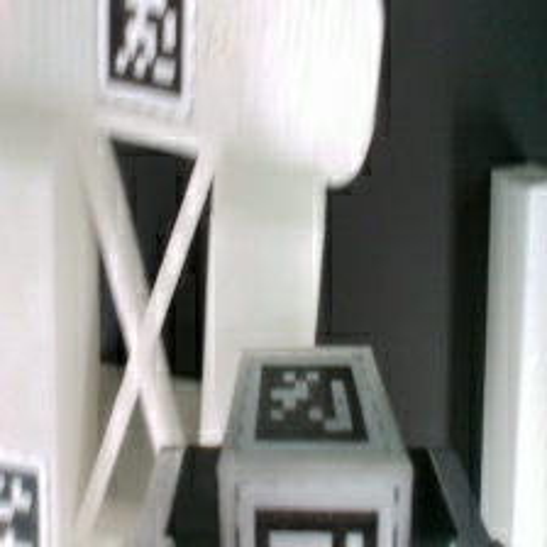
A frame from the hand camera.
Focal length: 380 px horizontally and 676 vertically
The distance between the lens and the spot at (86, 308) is 12 centimetres.
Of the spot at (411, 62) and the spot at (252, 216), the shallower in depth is the spot at (252, 216).
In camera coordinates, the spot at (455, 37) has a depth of 19 centimetres.
